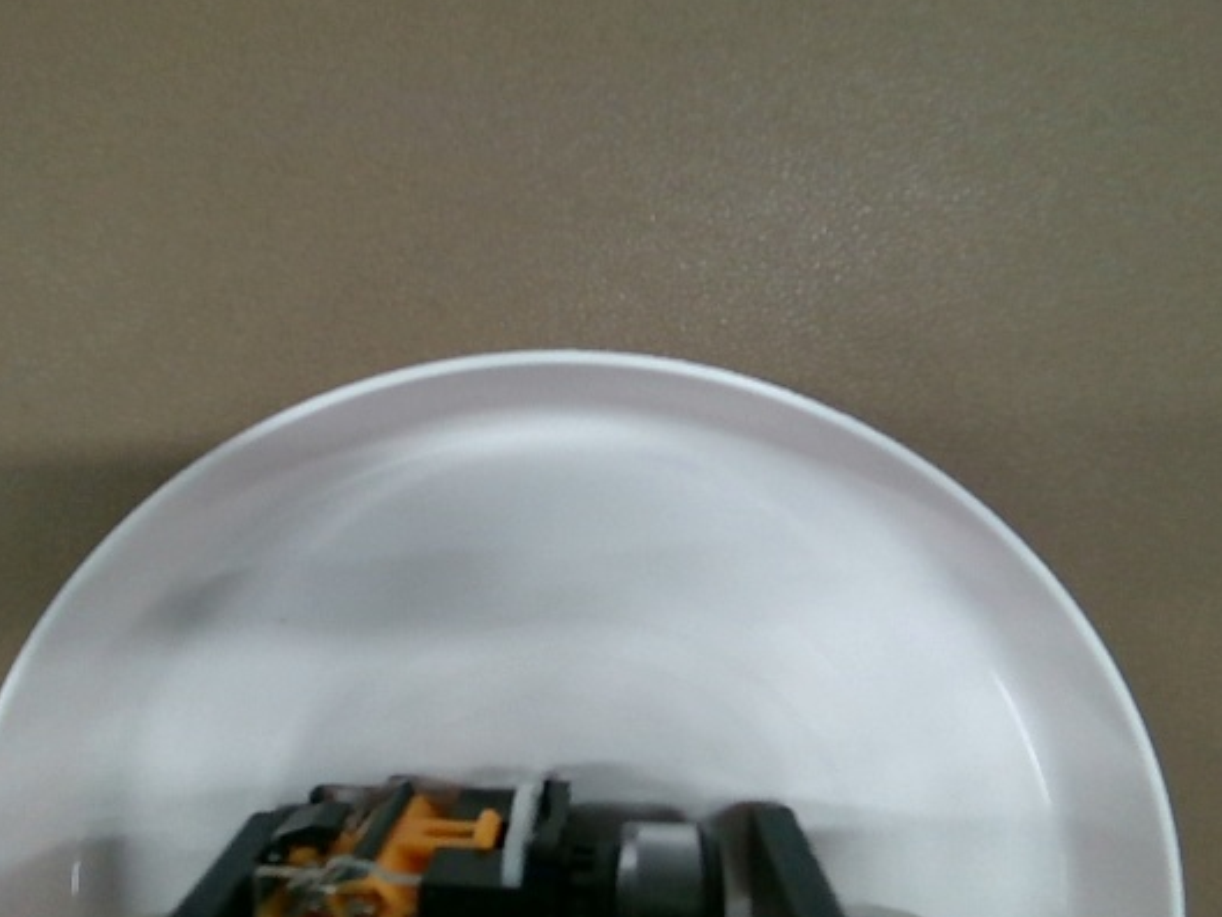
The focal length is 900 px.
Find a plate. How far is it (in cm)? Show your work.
Pixel: (646, 577)
Edges: (14, 666), (1123, 686)
Size in the image = √((1123 − 14)² + (686 − 666)²) = 1109 px
Physical size ≈ 16.2 cm
Distance from the camera = focal length × physical size / size in the image = 900 × 16.2 / 1109 = 13.1 cm
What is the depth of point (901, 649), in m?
0.14
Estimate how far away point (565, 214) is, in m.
0.14
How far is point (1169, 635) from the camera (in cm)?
14.9
